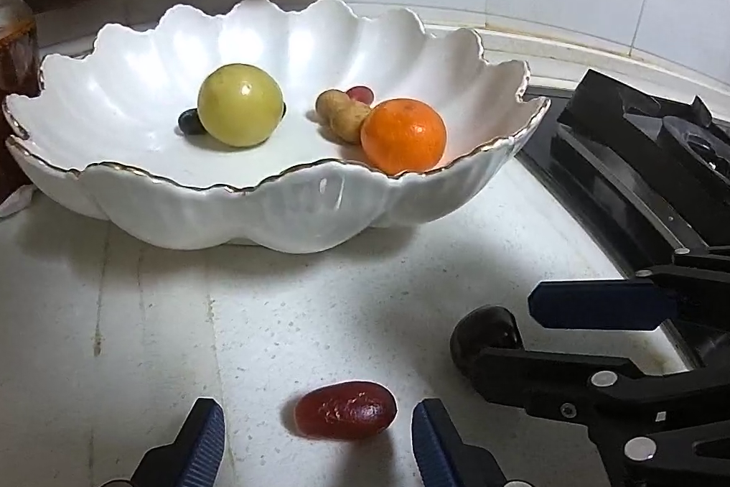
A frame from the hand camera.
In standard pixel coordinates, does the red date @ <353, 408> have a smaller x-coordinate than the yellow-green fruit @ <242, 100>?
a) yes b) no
b
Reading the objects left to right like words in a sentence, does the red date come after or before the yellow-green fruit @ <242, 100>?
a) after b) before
a
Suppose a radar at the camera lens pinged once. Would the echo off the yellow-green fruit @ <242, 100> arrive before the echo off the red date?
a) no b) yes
a
